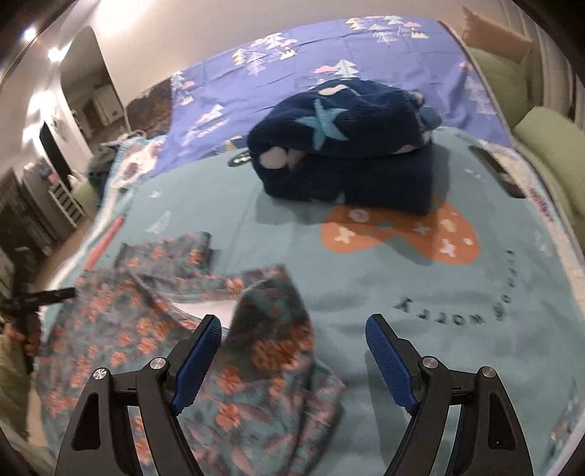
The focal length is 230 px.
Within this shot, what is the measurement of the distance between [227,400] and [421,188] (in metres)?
0.224

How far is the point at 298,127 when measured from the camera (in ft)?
0.605

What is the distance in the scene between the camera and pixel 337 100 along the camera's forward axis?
16.7 centimetres

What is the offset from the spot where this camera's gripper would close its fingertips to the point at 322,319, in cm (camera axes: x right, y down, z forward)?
(1.7, 0.3, 1.3)

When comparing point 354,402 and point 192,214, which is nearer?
point 354,402

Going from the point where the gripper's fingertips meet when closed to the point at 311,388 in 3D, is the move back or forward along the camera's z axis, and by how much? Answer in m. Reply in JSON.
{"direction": "back", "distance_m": 0.020}

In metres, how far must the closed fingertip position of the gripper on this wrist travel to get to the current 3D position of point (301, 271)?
0.052

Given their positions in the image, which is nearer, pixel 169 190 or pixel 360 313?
pixel 360 313

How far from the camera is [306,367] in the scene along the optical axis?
0.115 metres

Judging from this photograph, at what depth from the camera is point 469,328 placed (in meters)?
0.114

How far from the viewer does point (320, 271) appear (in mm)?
170

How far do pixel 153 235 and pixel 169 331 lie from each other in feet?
0.603

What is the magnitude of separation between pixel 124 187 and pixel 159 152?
0.248m

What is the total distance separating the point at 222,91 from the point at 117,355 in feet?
3.649

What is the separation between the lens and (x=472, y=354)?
0.335 feet

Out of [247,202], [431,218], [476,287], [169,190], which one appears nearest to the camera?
[476,287]

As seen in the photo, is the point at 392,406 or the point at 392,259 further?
the point at 392,259

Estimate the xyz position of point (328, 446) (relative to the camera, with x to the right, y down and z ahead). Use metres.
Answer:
(0.019, 0.103, 0.091)

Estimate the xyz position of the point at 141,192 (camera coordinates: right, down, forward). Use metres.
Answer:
(-0.502, -0.218, 0.600)

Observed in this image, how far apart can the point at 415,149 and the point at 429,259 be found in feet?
0.365

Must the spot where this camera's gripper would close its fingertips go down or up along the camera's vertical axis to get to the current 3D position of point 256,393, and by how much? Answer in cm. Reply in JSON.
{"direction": "down", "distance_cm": 4.3}

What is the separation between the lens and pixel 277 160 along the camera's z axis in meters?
0.218

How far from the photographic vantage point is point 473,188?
219 millimetres

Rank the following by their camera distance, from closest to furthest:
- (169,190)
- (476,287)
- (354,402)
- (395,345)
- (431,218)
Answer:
(395,345) → (354,402) → (476,287) → (431,218) → (169,190)

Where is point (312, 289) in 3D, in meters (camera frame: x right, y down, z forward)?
(0.013, 0.022, 0.160)

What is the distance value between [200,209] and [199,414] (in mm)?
254

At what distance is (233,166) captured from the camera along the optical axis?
0.362m
